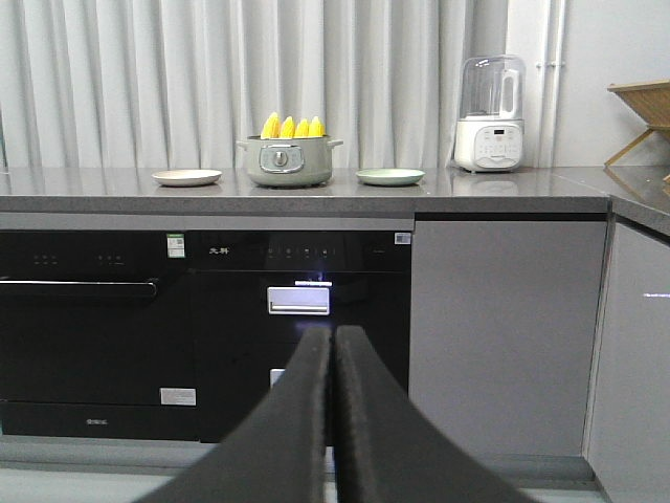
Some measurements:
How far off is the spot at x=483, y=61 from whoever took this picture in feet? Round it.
About 5 feet.

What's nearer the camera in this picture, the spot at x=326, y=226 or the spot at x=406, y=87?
The spot at x=326, y=226.

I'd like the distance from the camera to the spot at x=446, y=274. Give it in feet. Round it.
About 4 feet.

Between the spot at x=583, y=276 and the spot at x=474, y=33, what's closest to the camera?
The spot at x=583, y=276.

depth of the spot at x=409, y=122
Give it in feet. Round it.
About 6 feet.

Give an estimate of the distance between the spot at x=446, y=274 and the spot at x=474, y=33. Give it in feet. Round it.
About 3 feet.

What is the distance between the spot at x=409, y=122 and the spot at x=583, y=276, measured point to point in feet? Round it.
About 3 feet.

